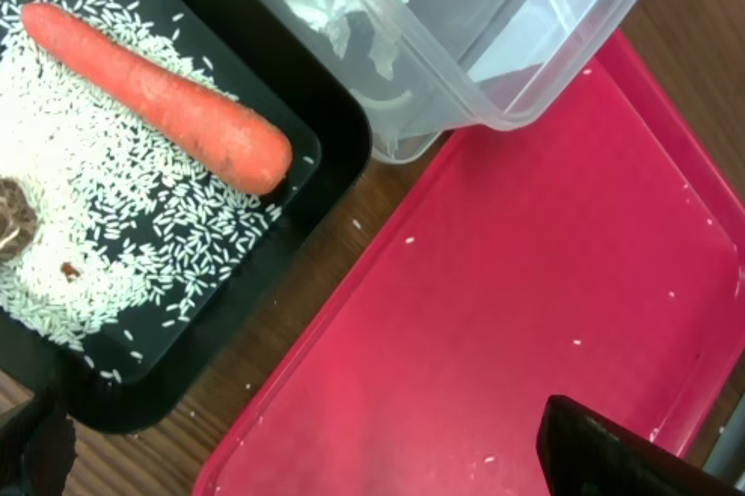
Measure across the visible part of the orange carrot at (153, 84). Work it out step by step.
Physical size ~ 12.9 cm
Opposite edges: (38, 3), (283, 177)
Size in the image = sqrt((283 - 38)**2 + (177 - 3)**2) = 301 px
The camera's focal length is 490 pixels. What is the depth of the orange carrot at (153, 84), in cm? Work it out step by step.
Depth = focal length * physical size / size in the image = 490 * 12.9 / 301 = 21.0 cm
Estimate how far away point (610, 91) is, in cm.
33.9
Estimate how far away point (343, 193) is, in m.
0.232
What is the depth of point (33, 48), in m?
0.221
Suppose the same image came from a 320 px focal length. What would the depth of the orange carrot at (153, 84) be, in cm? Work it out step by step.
Depth = focal length * physical size / size in the image = 320 * 12.9 / 301 = 13.7 cm
